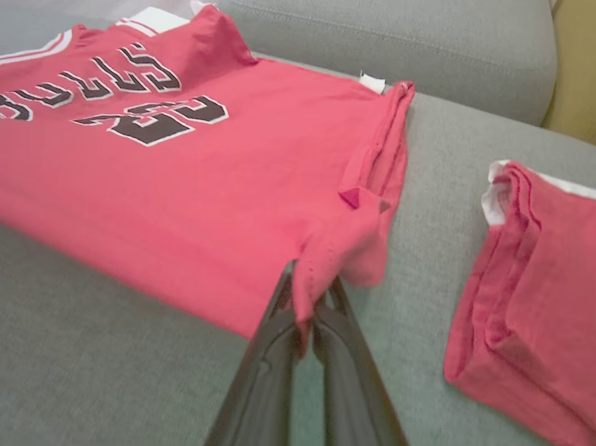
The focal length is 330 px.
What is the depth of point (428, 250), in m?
0.22
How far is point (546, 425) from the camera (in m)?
0.16
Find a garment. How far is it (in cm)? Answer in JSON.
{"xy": [188, 160], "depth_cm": 21.2}
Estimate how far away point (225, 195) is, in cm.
19.5
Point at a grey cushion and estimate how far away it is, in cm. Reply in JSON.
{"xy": [454, 35], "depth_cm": 45.6}
